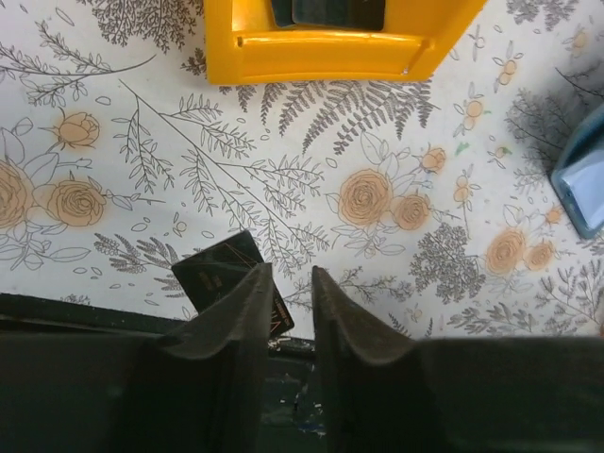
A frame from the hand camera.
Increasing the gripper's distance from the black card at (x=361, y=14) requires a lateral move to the left.
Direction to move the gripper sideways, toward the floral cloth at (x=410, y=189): right.
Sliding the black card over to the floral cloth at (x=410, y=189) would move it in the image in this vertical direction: down.
